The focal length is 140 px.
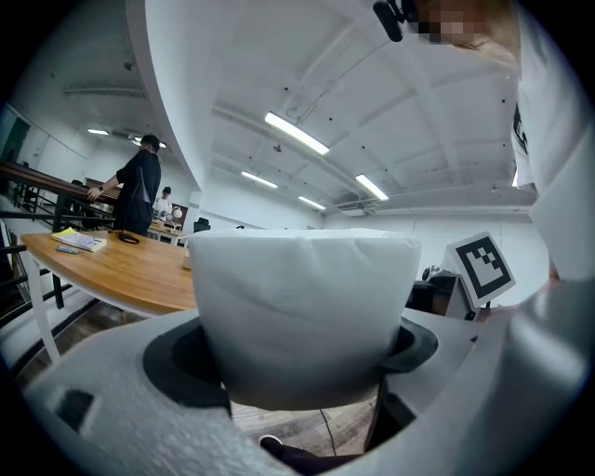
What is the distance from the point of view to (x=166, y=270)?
515 millimetres

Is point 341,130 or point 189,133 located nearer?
point 189,133

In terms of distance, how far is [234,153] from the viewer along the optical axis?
3966 millimetres

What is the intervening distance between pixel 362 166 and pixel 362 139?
3.390 feet

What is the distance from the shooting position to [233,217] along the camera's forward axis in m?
5.24

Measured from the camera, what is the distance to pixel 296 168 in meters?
4.35

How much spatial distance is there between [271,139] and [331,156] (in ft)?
5.51

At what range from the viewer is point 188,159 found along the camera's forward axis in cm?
232.2

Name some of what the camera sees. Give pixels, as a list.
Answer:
- packet (299, 308)

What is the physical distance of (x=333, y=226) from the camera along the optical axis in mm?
6642

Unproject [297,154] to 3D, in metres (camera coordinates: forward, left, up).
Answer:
(3.367, -0.007, 2.161)

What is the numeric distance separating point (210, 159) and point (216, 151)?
18.35 inches

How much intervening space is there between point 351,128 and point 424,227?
11.454 feet

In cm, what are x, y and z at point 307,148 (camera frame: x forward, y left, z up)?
(325.7, -26.9, 229.2)

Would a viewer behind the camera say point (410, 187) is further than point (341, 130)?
Yes

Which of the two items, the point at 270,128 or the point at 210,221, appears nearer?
the point at 270,128

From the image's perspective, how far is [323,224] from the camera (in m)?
7.13

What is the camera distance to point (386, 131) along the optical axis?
2205 millimetres
